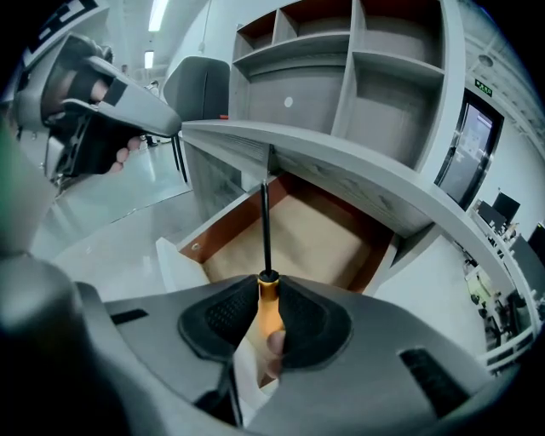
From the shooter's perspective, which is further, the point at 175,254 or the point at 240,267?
the point at 240,267

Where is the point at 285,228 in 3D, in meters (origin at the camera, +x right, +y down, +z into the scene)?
(0.023, 0.025, 0.208)

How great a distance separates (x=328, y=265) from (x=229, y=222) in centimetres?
15.5

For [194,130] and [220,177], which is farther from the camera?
[220,177]

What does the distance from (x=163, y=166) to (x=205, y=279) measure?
1.588 meters

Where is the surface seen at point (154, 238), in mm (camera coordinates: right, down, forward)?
(-860, 187, 740)

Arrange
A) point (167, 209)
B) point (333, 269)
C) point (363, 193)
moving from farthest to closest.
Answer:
point (167, 209)
point (333, 269)
point (363, 193)

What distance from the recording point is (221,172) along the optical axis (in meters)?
0.771

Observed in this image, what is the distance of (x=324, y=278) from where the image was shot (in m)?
0.155

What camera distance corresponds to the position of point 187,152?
21.78 inches

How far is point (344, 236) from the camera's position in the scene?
0.183 meters

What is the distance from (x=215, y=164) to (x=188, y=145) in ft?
0.665

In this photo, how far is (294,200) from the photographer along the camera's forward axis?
0.780 feet

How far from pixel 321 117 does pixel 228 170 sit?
62.2 centimetres

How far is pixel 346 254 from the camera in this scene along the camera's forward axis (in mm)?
167

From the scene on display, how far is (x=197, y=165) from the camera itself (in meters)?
0.630

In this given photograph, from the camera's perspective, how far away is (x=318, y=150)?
0.272ft
